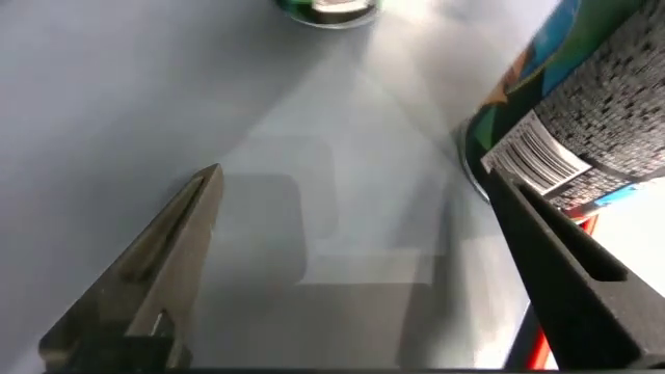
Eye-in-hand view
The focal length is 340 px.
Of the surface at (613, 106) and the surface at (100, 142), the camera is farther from the surface at (100, 142).
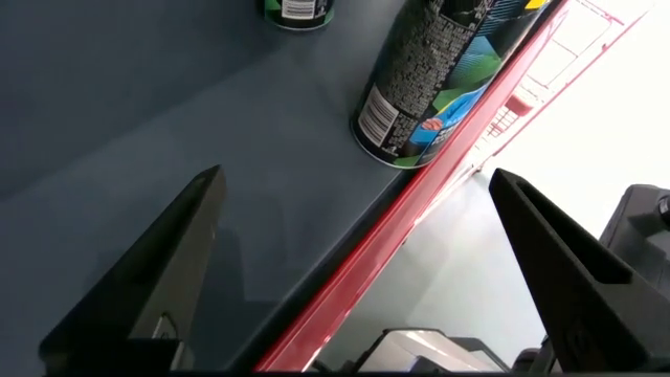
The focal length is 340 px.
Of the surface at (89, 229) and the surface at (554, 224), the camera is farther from the surface at (89, 229).
